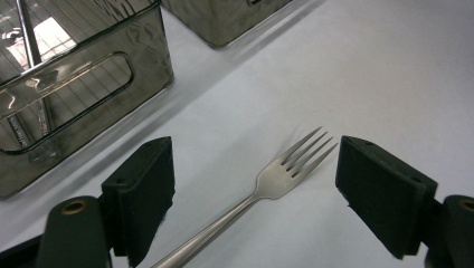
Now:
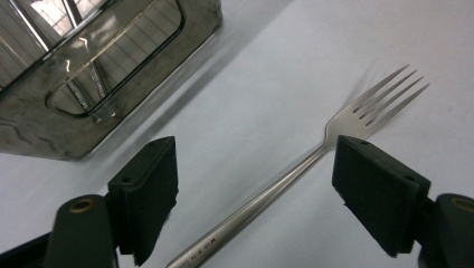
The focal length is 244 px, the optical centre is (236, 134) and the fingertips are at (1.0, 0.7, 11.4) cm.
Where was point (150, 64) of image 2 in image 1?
[100, 108]
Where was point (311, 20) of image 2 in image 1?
[250, 85]
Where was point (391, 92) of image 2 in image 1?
[312, 148]
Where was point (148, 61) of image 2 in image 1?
[98, 105]
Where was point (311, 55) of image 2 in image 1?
[248, 113]
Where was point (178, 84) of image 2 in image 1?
[125, 130]
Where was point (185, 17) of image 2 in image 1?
[135, 72]
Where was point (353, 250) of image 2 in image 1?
out of view
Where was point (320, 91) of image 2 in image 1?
[254, 144]
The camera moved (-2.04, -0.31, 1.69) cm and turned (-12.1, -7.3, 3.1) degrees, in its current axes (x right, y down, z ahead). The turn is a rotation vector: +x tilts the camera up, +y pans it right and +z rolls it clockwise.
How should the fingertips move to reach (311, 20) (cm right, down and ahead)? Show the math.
Same point in image 1: (250, 85)
Lens distortion: small
Without the rotation = (250, 85) rotated by (12.1, 7.3, -3.1) degrees = (279, 25)
Shift in x = 279 - 311 = -32 px
Pixels from centre = 279 - 236 = 43 px
Depth = (focal length * move right - pixels from centre * move ahead) / shift = (244 * (-2.04) - 43 * 1.69) / (-32) = (-497.76 - 72.67) / (-32) = -570.43 / (-32) = 17.8 cm
Right of the camera = (x - centre x) * depth / focal length = (311 - 236) * 17.8 / 244 = 5.5 cm
Down from the camera = (y - centre y) * depth / focal length = (20 - 134) * 17.8 / 244 = -8.3 cm
Offset = (right, down, depth) - fingertips = (5.5, -8.3, 17.8) - (1.0, 0.7, 11.4) = (4.5, -9.0, 6.4) cm
Between the fingers? no
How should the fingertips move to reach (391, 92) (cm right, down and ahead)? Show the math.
Same point in image 1: (312, 148)
Lens distortion: small
Without the rotation = (312, 148) rotated by (12.1, 7.3, -3.1) degrees = (348, 90)
Shift in x = 348 - 391 = -43 px
Pixels from centre = 348 - 236 = 112 px
Depth = (focal length * move right - pixels from centre * move ahead) / shift = (244 * (-2.04) - 112 * 1.69) / (-43) = (-497.76 - 189.28) / (-43) = -687.04 / (-43) = 16.0 cm
Right of the camera = (x - centre x) * depth / focal length = (391 - 236) * 16.0 / 244 = 10.2 cm
Down from the camera = (y - centre y) * depth / focal length = (92 - 134) * 16.0 / 244 = -2.8 cm
Offset = (right, down, depth) - fingertips = (10.2, -2.8, 16.0) - (1.0, 0.7, 11.4) = (9.2, -3.5, 4.6) cm
Between the fingers? no
